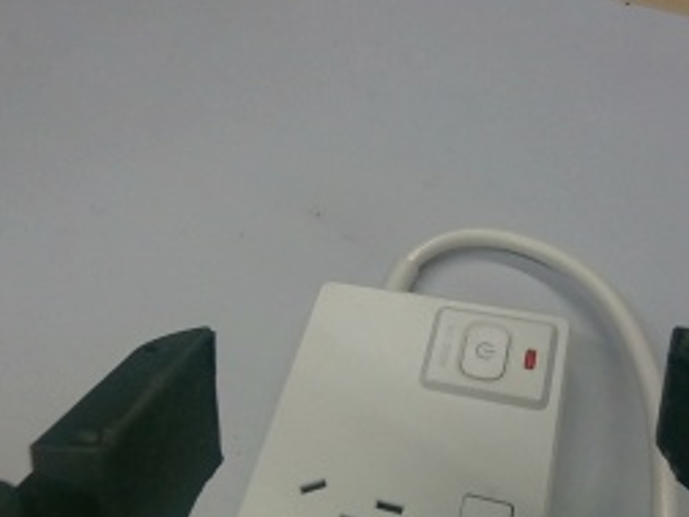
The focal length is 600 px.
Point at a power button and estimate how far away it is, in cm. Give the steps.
Pixel: (482, 356)
Edge pixels: (463, 347), (506, 353)
Size in pixels = √((506 − 463)² + (353 − 347)²) = 43 px
Actual size ≈ 1.3 cm
Distance from the camera = focal length × actual size ÷ size in pixels = 600 × 1.3 ÷ 43 = 18.1 cm
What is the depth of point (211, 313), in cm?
23.6
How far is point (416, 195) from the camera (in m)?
0.248
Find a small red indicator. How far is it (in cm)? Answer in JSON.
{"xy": [531, 359], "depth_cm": 17.8}
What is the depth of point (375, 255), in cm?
23.7
